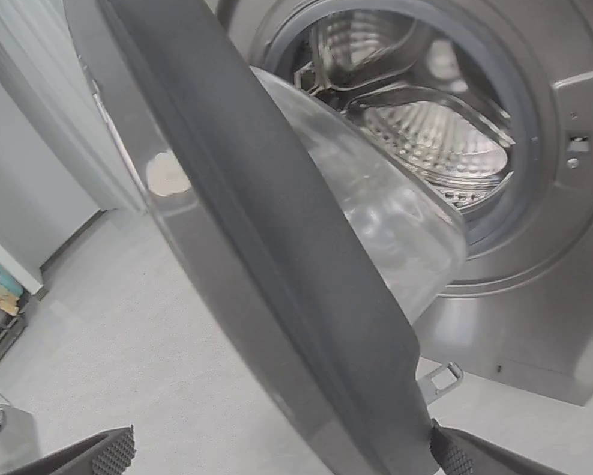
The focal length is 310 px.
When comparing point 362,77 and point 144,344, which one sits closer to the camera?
point 362,77

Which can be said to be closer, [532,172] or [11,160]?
[532,172]

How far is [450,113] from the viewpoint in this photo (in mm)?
528

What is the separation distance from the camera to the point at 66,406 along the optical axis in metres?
0.952

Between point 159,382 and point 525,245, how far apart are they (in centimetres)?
98.3

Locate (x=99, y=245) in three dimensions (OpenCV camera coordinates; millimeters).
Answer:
(-1751, 42, 2501)

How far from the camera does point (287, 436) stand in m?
0.575

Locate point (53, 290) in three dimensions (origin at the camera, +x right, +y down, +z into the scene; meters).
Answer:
(-2.078, 0.412, 2.210)

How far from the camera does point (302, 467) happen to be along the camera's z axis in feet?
1.661

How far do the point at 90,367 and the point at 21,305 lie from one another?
6.324ft

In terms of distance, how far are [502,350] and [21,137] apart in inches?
147.53

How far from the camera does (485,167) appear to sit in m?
0.519

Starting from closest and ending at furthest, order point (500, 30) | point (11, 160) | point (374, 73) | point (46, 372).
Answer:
point (500, 30), point (374, 73), point (46, 372), point (11, 160)

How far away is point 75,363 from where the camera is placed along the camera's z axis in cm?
116.7

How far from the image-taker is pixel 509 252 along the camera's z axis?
11.96 inches

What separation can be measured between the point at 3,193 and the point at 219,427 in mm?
3184

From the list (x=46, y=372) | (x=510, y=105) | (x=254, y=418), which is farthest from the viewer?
(x=46, y=372)

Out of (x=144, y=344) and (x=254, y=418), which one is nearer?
(x=254, y=418)

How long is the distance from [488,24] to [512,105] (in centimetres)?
6.5

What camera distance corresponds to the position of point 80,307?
161.2 centimetres

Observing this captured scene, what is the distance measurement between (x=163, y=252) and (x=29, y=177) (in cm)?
220.6

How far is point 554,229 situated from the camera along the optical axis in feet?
0.831

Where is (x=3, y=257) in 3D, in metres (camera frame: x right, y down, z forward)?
(-2.451, 0.102, 1.995)
